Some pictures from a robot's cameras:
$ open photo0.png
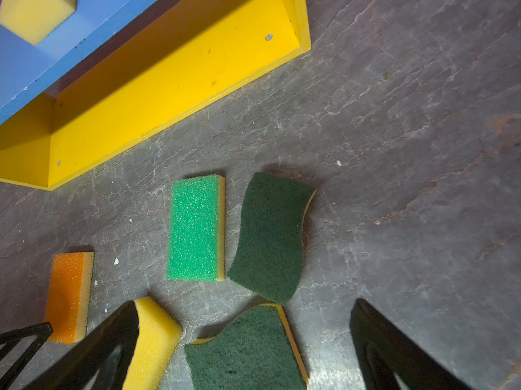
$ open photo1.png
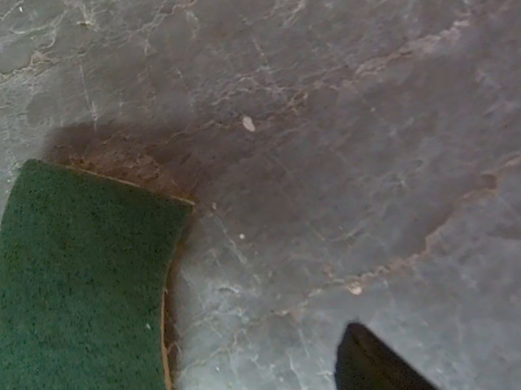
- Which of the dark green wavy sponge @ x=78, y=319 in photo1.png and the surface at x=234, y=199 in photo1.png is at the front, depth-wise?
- Pretty sure it's the dark green wavy sponge @ x=78, y=319 in photo1.png.
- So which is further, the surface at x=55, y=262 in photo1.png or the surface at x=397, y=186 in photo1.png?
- The surface at x=397, y=186 in photo1.png, it's more distant.
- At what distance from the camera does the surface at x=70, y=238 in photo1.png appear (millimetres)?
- Looks like 142 mm.
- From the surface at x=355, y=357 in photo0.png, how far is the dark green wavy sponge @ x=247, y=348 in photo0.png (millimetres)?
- It comes to 95 mm.
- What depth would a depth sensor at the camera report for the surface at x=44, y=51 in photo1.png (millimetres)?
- Around 164 mm.
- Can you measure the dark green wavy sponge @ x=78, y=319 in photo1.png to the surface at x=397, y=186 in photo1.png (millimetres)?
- About 120 mm, straight-line.
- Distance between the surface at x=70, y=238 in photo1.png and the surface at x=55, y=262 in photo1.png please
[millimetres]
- 9 mm
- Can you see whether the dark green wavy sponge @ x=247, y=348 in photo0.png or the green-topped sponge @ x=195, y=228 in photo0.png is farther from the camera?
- It's the green-topped sponge.
